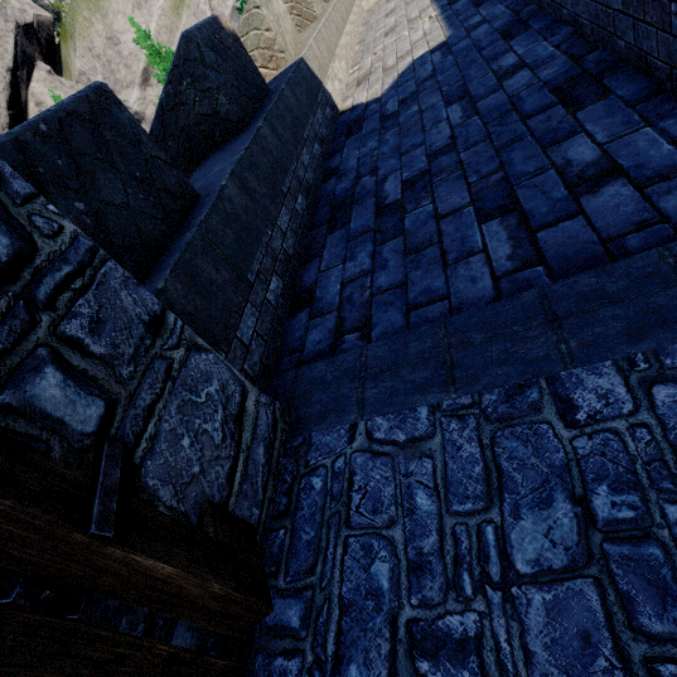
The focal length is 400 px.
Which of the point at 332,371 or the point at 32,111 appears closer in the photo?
the point at 332,371

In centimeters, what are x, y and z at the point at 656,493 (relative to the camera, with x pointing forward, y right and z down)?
(136, 106, 52)

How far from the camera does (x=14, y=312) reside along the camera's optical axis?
1.33 m

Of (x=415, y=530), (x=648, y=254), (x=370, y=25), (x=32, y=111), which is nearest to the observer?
(x=415, y=530)

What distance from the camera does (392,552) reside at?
1.67 m

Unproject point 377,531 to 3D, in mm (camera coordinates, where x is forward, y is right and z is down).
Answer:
(1764, 173, 858)

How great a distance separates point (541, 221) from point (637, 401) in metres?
1.42

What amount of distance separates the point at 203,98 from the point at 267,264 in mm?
2332

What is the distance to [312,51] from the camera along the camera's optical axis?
22.5 feet

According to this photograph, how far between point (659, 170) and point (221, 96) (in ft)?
13.3

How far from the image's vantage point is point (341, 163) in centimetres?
537

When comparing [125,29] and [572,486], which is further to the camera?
[125,29]

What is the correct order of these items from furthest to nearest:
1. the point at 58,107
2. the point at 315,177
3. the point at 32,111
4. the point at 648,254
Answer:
1. the point at 32,111
2. the point at 315,177
3. the point at 58,107
4. the point at 648,254

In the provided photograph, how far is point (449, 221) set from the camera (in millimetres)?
3144

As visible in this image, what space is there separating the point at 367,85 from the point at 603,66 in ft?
16.3

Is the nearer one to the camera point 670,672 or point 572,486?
point 670,672

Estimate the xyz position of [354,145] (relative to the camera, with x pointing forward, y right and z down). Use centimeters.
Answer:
(556, 22, -260)

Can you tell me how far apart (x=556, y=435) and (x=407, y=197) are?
2.75m

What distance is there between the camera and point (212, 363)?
2077 mm

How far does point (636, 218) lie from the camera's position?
222 cm

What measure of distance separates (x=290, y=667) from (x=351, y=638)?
0.29 metres

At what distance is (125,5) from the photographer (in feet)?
128

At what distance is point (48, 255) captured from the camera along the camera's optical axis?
1.50m
